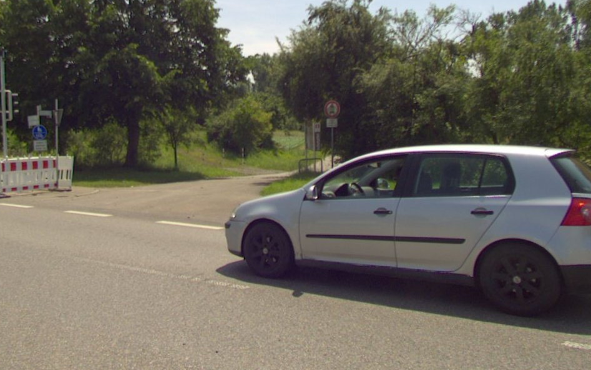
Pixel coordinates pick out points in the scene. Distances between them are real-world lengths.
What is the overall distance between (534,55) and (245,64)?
16527 mm

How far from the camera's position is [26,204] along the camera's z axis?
16.1 m

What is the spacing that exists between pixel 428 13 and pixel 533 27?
12.5 feet

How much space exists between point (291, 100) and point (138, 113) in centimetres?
787

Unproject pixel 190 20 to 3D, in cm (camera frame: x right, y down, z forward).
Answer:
(-492, -747, 2845)

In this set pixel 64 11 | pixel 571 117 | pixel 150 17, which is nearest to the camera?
pixel 571 117

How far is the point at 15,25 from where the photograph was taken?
1026 inches

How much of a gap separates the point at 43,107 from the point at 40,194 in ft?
28.7

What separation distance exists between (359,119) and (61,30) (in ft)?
42.9

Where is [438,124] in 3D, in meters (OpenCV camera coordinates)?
(4.64, -1.99, 21.46)

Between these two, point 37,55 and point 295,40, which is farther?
point 37,55

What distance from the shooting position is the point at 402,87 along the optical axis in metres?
22.0

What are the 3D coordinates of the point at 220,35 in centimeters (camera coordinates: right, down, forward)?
(-353, -681, 2874)

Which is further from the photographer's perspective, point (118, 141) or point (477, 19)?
point (118, 141)

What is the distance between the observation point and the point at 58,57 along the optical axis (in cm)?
2698

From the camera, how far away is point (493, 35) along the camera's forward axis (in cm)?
1941

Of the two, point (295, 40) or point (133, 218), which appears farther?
point (295, 40)

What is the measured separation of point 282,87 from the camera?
24.6 metres

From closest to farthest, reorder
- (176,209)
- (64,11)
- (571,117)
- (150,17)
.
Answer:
(176,209) < (571,117) < (64,11) < (150,17)

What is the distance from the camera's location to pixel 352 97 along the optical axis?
24.0m

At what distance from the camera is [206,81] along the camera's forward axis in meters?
29.3

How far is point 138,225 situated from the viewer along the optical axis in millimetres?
11793

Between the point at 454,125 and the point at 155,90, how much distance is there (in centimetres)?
1223
